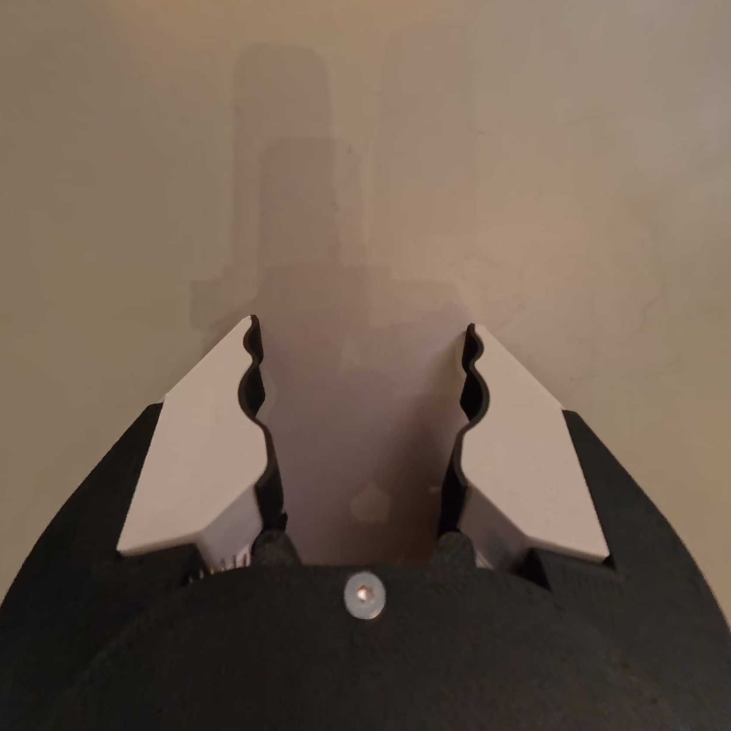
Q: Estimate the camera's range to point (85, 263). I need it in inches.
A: 6.0 in
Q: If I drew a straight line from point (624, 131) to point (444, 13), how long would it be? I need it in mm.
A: 119 mm
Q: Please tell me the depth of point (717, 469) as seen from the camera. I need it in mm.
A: 144 mm
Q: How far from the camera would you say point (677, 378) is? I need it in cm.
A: 15.2 cm
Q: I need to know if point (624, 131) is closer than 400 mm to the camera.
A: yes
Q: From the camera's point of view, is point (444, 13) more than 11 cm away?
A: yes
